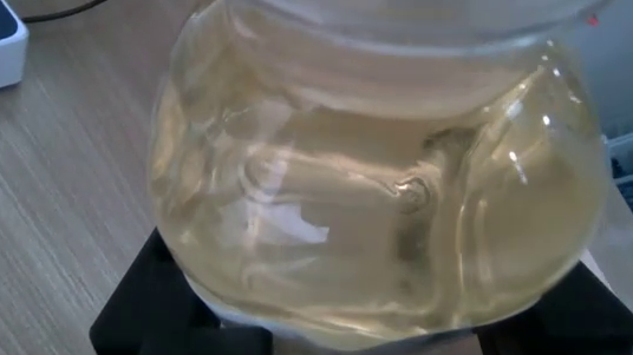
Order point (125, 153) and point (50, 157) by distance to the camera: which is closest? point (50, 157)
Order point (0, 166) and point (147, 105) by distance to the camera: which is closest? point (0, 166)
depth from camera for point (54, 303)
Use mm. 263
Where along the depth axis is point (67, 261), counting from the camera (mm)? 277
From this vantage point, how far off is point (76, 277) (mm)? 277
How far apart are point (125, 153) and point (54, 303) in real space, point to point (mm)? 133
